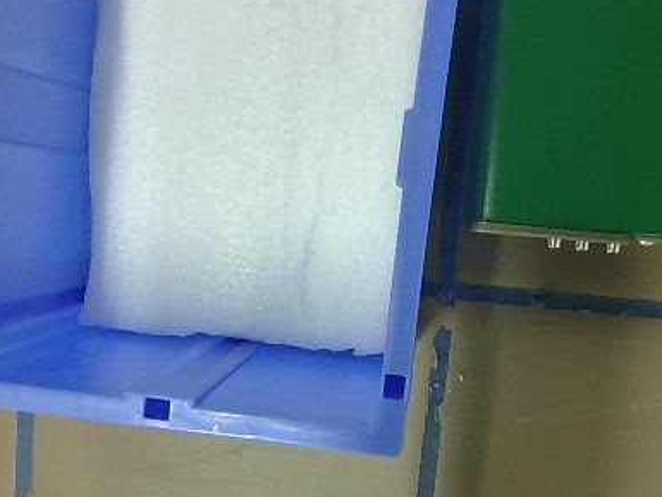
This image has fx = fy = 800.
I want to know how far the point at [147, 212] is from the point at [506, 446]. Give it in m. In the real scene, the point at [147, 212] and the point at [506, 446] are separated by 0.238 meters, point to point.
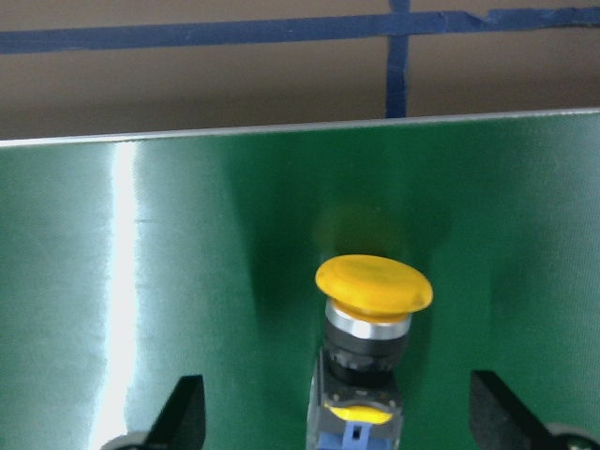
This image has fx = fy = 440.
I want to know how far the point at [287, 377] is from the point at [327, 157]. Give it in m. In the real scene, the point at [287, 377] and the point at [327, 157] are separated by 0.089 meters, point to point.
